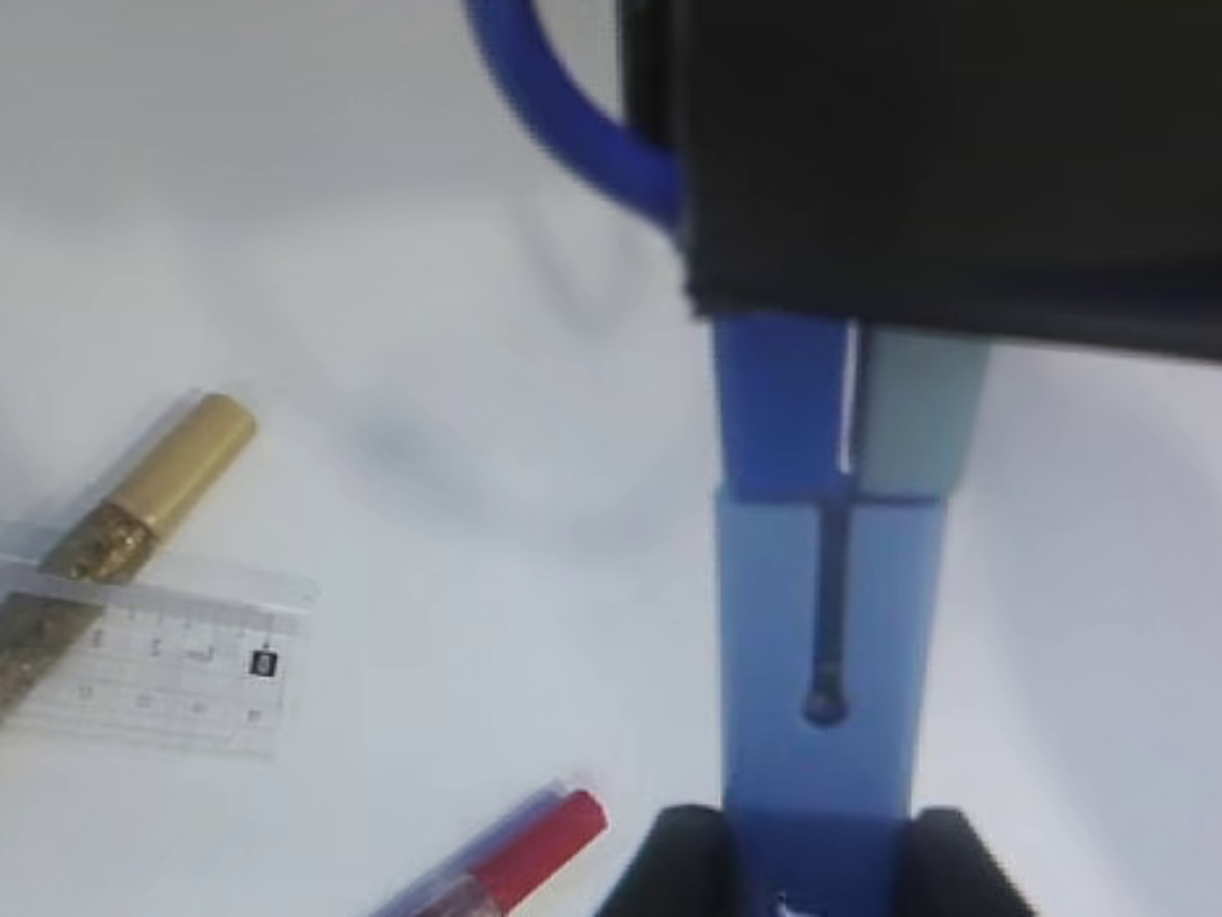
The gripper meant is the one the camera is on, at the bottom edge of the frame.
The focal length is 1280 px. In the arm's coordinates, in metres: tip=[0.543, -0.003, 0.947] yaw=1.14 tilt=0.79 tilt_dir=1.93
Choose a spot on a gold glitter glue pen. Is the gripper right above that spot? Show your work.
Gold glitter glue pen: pixel (116, 539)
Where the gripper would land: (812, 898)
Offset right in the picture ≈ -0.038 m
Offset up in the picture ≈ 0.055 m
Picture right, in the arm's axes = (cos(yaw), sin(yaw)) = (cos(1.14), sin(1.14)) = (0.418, 0.909)
Picture up, in the arm's axes = (-sin(yaw), cos(yaw)) = (-0.909, 0.418)
Move = offset right * picture right + offset up * picture up = -0.038 * (0.418, 0.909) + 0.055 * (-0.909, 0.418) = (-0.066, -0.012) m
Goal = tip + move = (0.543, -0.003) + (-0.066, -0.012) = (0.477, -0.015) m
Distance to move = sqrt((-0.066)^2 + (-0.012)^2) = 0.067 m
Lined up (within 0.02 m)? 0.067 >= 0.02, so no
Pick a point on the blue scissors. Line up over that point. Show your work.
Blue scissors: pixel (847, 419)
Where the gripper would land: (812, 898)
Offset right in the picture ≈ -0.021 m, ignoring height (the point only appears right of the landing spot because of the viewpoint)
Offset up in the picture ≈ 0.036 m
Picture right, in the arm's axes = (cos(yaw), sin(yaw)) = (cos(1.14), sin(1.14)) = (0.418, 0.909)
Picture up, in the arm's axes = (-sin(yaw), cos(yaw)) = (-0.909, 0.418)
Move = offset right * picture right + offset up * picture up = -0.021 * (0.418, 0.909) + 0.036 * (-0.909, 0.418) = (-0.042, -0.004) m
Goal = tip + move = (0.543, -0.003) + (-0.042, -0.004) = (0.501, -0.007) m
Distance to move = sqrt((-0.042)^2 + (-0.004)^2) = 0.042 m
Lined up before the move (within 0.02 m)? 0.042 >= 0.02, so no
